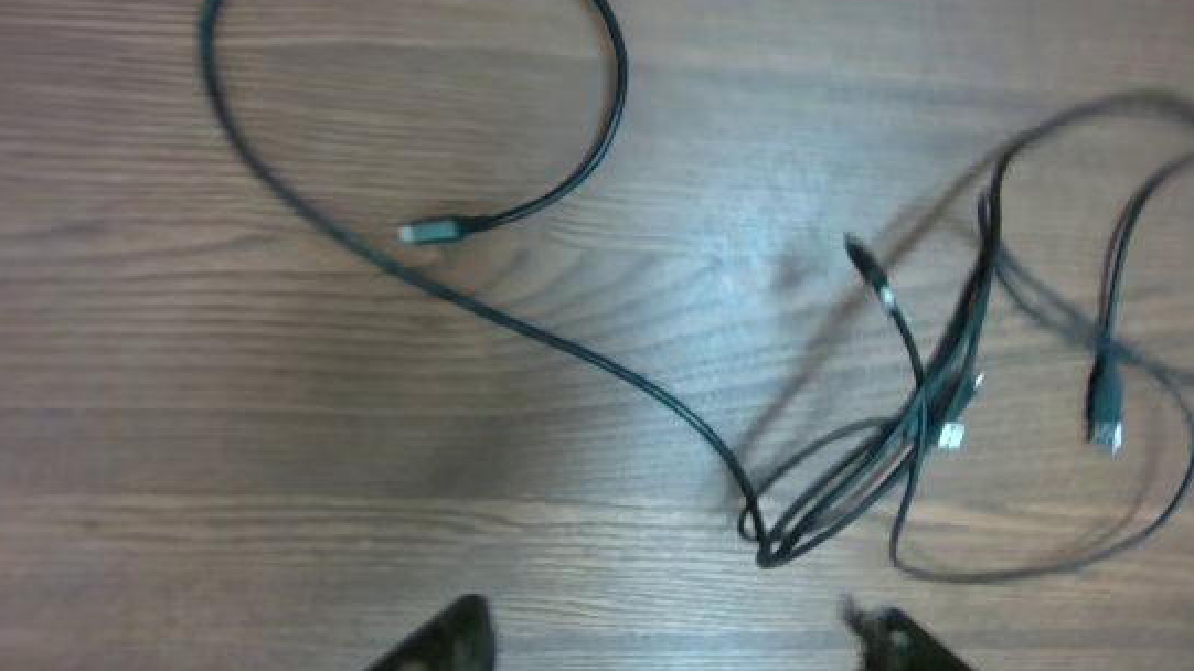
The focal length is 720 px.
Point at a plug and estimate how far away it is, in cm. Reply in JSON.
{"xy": [1106, 380], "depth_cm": 37.9}
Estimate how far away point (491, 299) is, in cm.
33.9
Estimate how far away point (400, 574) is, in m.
0.35
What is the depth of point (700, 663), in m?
0.38
